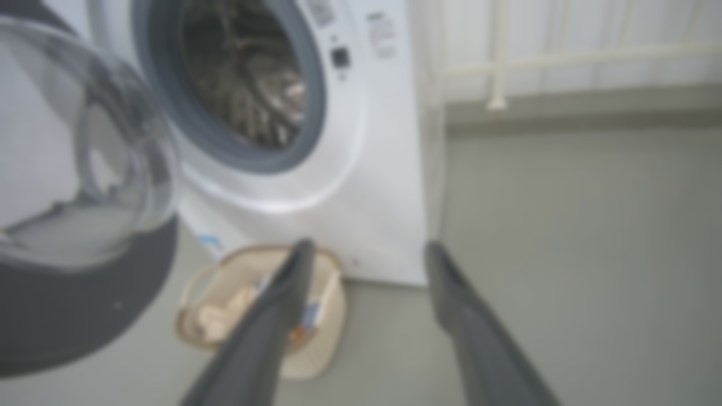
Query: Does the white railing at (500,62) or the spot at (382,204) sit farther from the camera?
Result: The white railing at (500,62)
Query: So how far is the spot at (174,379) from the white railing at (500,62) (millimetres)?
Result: Approximately 1250 mm
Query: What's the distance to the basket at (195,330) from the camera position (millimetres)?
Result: Approximately 488 mm
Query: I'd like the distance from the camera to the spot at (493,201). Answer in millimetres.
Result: Approximately 746 mm
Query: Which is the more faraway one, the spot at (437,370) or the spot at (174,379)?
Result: The spot at (174,379)
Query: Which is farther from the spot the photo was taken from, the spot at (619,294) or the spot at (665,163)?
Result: The spot at (665,163)
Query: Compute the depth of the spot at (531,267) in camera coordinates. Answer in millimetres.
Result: Approximately 554 mm
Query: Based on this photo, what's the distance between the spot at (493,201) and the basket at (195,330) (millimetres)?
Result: Approximately 728 mm
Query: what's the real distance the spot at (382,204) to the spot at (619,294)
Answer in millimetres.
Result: Approximately 439 mm
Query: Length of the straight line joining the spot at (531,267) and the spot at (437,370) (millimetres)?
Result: Approximately 281 mm
